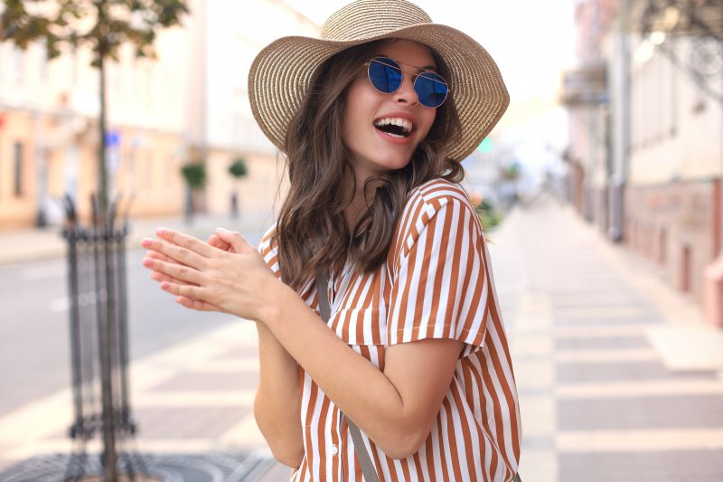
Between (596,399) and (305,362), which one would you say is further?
(596,399)

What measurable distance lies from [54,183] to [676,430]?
1138 inches

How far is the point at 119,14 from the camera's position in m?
5.42

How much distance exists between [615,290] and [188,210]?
25.3 metres

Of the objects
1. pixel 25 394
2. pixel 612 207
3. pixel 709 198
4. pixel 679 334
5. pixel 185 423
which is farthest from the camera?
pixel 612 207

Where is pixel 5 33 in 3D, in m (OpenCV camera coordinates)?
(-1.92, -1.12, 4.88)

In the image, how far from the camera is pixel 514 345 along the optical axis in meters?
9.07

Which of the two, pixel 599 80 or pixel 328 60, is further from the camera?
pixel 599 80

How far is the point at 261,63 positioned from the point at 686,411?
5.11 metres

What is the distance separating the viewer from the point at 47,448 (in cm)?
609

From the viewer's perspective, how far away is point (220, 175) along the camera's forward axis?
5238 cm

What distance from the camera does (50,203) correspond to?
3038 cm

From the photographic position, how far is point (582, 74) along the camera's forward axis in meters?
28.4

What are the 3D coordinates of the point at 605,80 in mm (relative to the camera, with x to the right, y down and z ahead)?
(7754, -5093, 28781)

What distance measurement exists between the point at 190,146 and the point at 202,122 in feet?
8.28

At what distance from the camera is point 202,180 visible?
38.4 meters

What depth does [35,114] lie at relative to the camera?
2959 centimetres

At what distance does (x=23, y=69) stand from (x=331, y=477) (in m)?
29.5

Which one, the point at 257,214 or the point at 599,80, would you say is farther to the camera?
the point at 257,214

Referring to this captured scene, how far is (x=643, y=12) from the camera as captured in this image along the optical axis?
33.8ft

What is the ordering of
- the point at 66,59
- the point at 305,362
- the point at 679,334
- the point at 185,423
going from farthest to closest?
1. the point at 66,59
2. the point at 679,334
3. the point at 185,423
4. the point at 305,362

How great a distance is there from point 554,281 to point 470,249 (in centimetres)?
1420

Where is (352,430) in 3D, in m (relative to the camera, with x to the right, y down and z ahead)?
(-0.02, 0.35, 1.66)
